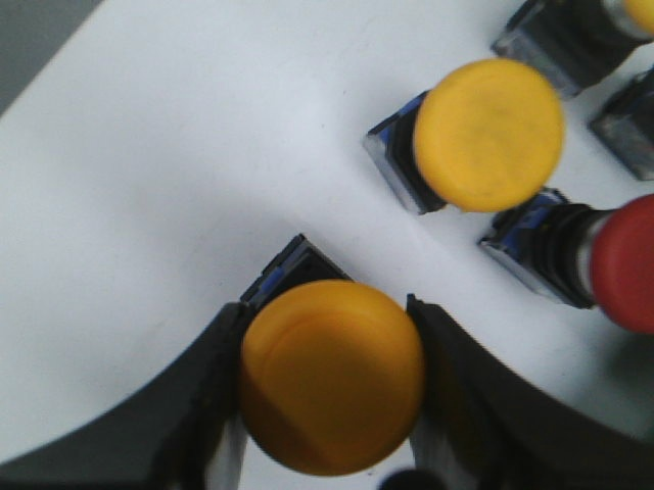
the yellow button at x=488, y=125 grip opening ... 37 mm.
